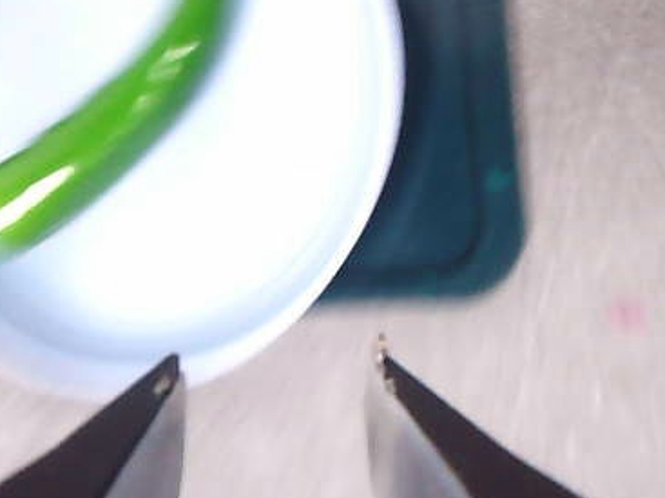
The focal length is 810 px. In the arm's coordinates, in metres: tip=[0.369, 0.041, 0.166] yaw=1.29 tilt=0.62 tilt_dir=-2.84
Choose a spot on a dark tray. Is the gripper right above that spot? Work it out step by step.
Dark tray: pixel (453, 131)
Where the gripper would land: (442, 372)
Gap right in the image: about 0.007 m
Gap up in the image: about 0.075 m
Image right, in the arm's axes = (cos(yaw), sin(yaw)) = (cos(1.29), sin(1.29)) = (0.277, 0.961)
Image up, in the arm's axes = (-sin(yaw), cos(yaw)) = (-0.961, 0.277)
Move = gap right * image right + gap up * image up = 0.007 * (0.277, 0.961) + 0.075 * (-0.961, 0.277) = (-0.070, 0.028) m
New position = tip + move = (0.369, 0.041) + (-0.070, 0.028) = (0.299, 0.069) m
Distance to move = sqrt((-0.070)^2 + 0.028^2) = 0.075 m
Lined up (within 0.02 m)? 0.075 >= 0.02, so no
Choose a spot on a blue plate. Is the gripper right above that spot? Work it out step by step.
Blue plate: pixel (281, 149)
Where the gripper would land: (442, 372)
Gap right in the image: about -0.050 m
Gap up in the image: about 0.072 m
Image right, in the arm's axes = (cos(yaw), sin(yaw)) = (cos(1.29), sin(1.29)) = (0.277, 0.961)
Image up, in the arm's axes = (-sin(yaw), cos(yaw)) = (-0.961, 0.277)
Move = gap right * image right + gap up * image up = -0.050 * (0.277, 0.961) + 0.072 * (-0.961, 0.277) = (-0.083, -0.028) m
New position = tip + move = (0.369, 0.041) + (-0.083, -0.028) = (0.286, 0.013) m
Distance to move = sqrt((-0.083)^2 + (-0.028)^2) = 0.088 m
Lined up (within 0.02 m)? 0.088 >= 0.02, so no
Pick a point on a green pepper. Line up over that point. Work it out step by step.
Green pepper: pixel (107, 113)
Where the gripper would land: (442, 372)
Gap right in the image: about -0.098 m
Gap up in the image: about 0.081 m
Image right, in the arm's axes = (cos(yaw), sin(yaw)) = (cos(1.29), sin(1.29)) = (0.277, 0.961)
Image up, in the arm's axes = (-sin(yaw), cos(yaw)) = (-0.961, 0.277)
Move = gap right * image right + gap up * image up = -0.098 * (0.277, 0.961) + 0.081 * (-0.961, 0.277) = (-0.105, -0.072) m
New position = tip + move = (0.369, 0.041) + (-0.105, -0.072) = (0.264, -0.031) m
Distance to move = sqrt((-0.105)^2 + (-0.072)^2) = 0.127 m
Lined up already (within 0.02 m)? 0.127 >= 0.02, so no
